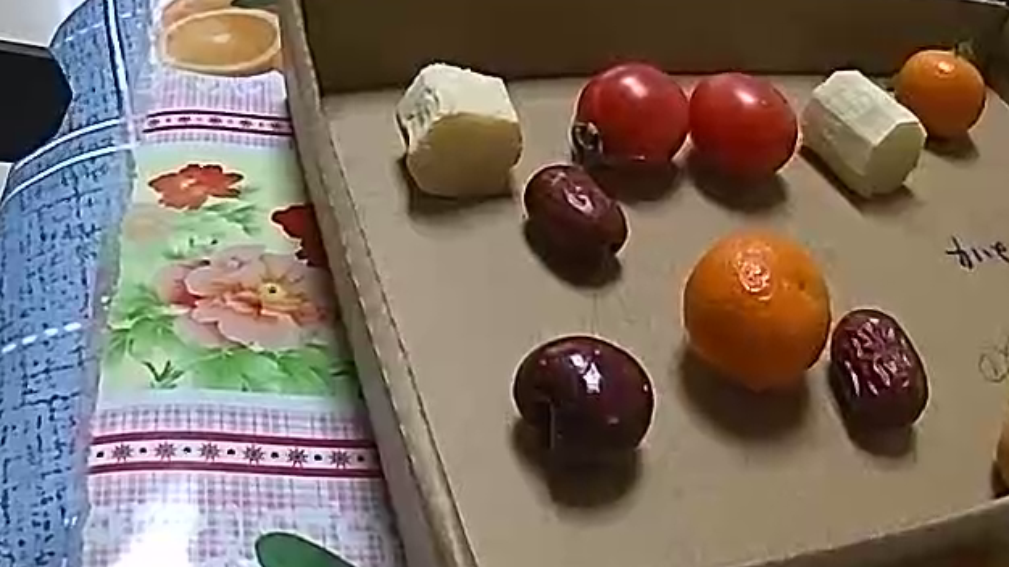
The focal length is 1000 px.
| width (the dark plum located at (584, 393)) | 0.029 m. |
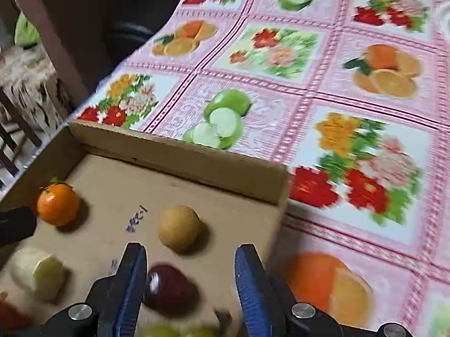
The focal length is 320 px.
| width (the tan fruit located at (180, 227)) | 0.027 m. |
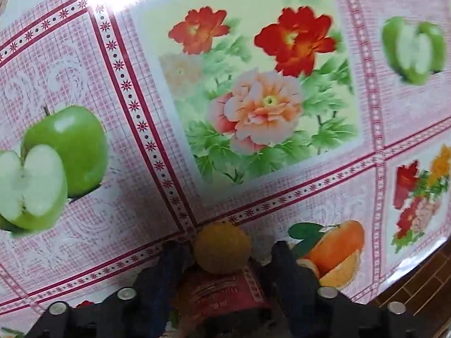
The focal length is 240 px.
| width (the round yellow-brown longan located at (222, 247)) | 0.028 m. |
